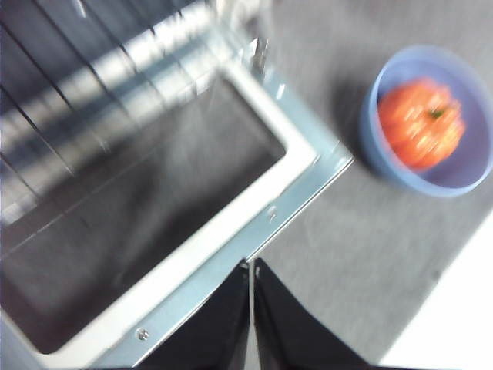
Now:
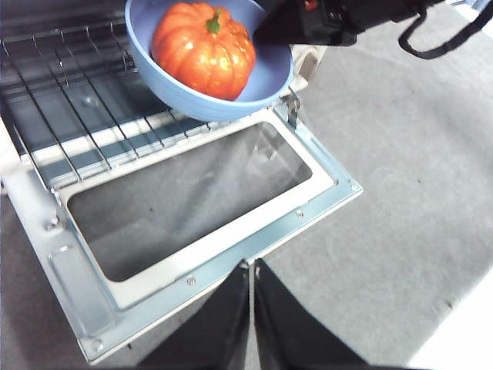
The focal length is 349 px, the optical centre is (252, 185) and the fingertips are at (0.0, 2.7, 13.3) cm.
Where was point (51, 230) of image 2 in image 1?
out of view
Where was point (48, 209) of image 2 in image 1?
out of view
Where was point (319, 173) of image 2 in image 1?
[298, 143]
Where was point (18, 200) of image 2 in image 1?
out of view
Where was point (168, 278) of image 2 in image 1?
[114, 334]
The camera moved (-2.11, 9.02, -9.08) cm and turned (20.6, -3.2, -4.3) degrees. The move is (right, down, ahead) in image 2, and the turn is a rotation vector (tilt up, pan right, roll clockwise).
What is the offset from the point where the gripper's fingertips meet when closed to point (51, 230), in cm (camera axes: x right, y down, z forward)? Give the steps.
In image 1: out of view, so can't triangulate
Estimated depth ~ 27.3 cm
Right of the camera ~ -15.5 cm
Down from the camera ~ 3.5 cm
Offset = (right, down, depth) - fingertips = (-15.5, 3.5, 27.3) - (0.0, 2.7, 13.3) = (-15.5, 0.8, 14.0) cm
Is that point where the fingertips would close? no
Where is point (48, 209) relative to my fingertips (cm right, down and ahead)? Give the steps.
In image 1: out of view, so can't triangulate
Estimated depth ~ 28.3 cm
Right of the camera = (x - centre x) * depth / focal length = (48 - 252) * 28.3 / 349 = -16.5 cm
Down from the camera = (y - centre y) * depth / focal length = (209 - 185) * 28.3 / 349 = 1.9 cm
Offset = (right, down, depth) - fingertips = (-16.5, 1.9, 28.3) - (0.0, 2.7, 13.3) = (-16.5, -0.8, 15.0) cm
Is that point where the fingertips would close? no
